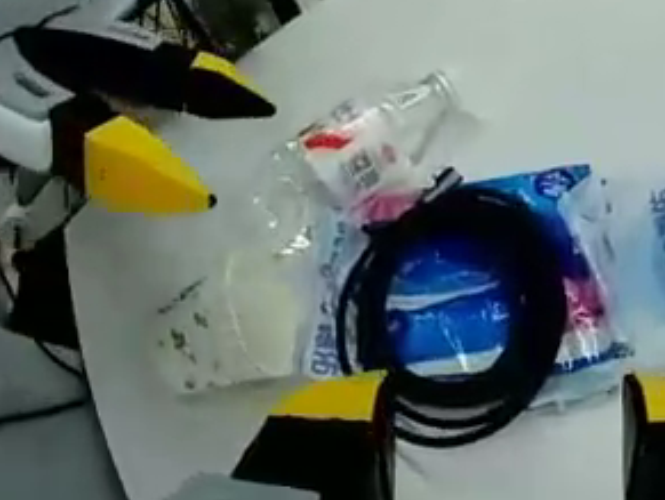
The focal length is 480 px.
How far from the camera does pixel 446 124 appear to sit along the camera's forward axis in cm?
32.0

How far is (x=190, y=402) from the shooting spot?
11.71 inches

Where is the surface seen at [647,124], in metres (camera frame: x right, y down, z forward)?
(0.190, -0.074, 0.240)

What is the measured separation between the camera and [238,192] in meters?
0.392

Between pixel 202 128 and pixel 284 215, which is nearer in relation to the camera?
pixel 284 215

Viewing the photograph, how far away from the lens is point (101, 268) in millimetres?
438

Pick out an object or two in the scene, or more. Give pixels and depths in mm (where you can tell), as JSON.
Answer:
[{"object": "coiled black cable", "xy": [455, 307]}, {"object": "blue plastic packet", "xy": [622, 268], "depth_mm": 195}]

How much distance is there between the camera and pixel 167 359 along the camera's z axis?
10.06 inches

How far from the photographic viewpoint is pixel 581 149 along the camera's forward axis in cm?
25.6

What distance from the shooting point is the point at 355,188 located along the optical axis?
0.288 meters

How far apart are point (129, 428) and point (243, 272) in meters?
0.171

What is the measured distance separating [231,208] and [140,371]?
0.148 m

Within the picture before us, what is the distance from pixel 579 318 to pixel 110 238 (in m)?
0.431

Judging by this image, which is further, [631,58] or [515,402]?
[631,58]

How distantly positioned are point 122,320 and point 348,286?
23.6 centimetres

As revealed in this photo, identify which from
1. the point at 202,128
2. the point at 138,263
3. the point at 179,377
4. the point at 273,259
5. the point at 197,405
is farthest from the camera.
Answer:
the point at 202,128

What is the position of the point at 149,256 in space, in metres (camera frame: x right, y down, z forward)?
(-0.164, 0.012, 0.406)

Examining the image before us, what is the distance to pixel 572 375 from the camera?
182 millimetres
